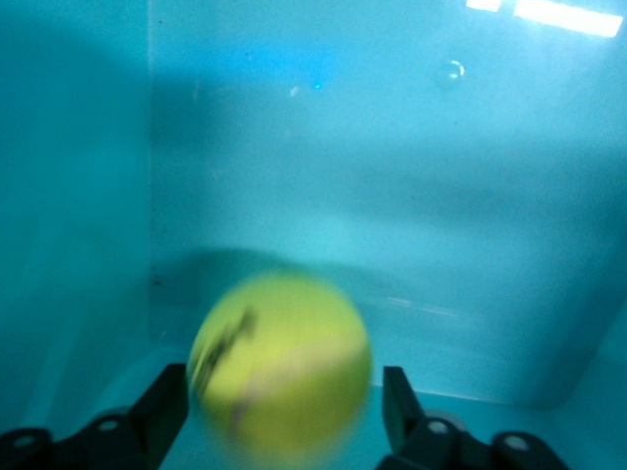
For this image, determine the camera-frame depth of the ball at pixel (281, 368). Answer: roughly 5 inches
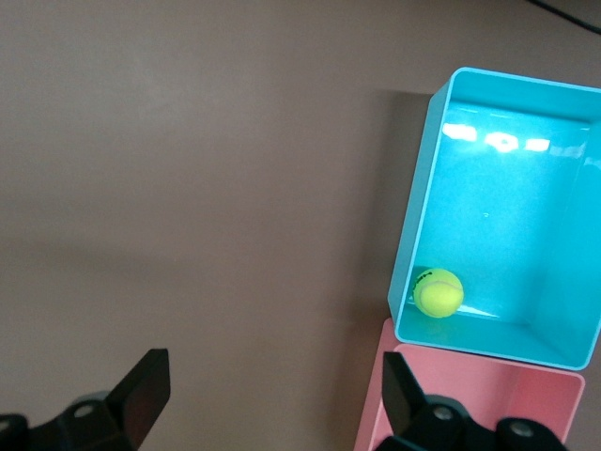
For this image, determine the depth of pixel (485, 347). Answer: roughly 18 inches
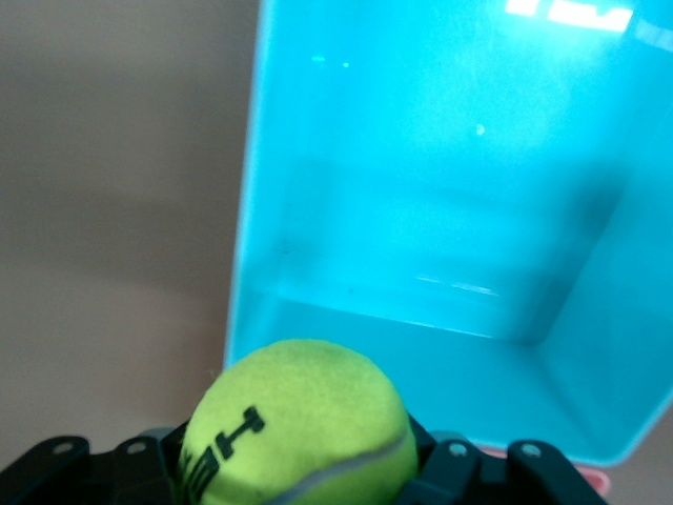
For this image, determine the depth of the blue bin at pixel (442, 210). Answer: roughly 11 inches
